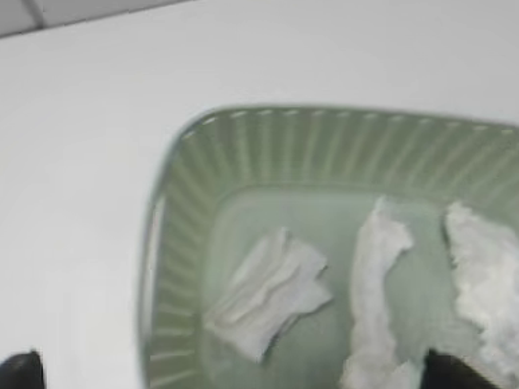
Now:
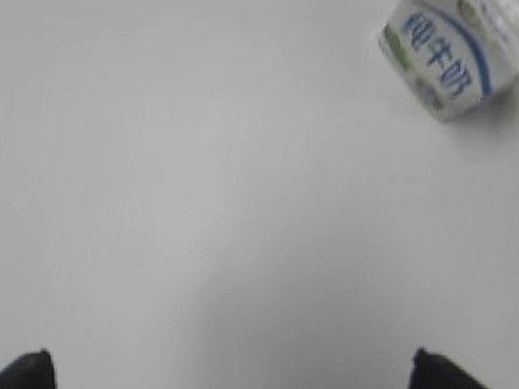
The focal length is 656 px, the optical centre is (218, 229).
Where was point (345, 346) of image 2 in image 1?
out of view
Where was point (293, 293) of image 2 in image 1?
out of view
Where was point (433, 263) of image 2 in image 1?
out of view
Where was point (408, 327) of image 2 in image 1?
out of view
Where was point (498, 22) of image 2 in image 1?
out of view
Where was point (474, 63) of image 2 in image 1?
out of view
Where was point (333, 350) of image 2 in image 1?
out of view
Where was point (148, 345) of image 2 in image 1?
out of view
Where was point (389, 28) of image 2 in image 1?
out of view
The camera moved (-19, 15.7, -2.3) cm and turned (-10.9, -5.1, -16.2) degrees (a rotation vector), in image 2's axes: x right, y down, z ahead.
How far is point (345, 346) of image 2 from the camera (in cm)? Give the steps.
Same point in image 1: out of view, so can't triangulate
Depth by eye: about 36.6 cm
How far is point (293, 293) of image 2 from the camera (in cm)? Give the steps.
Same point in image 1: out of view, so can't triangulate
Depth by eye: about 37.0 cm
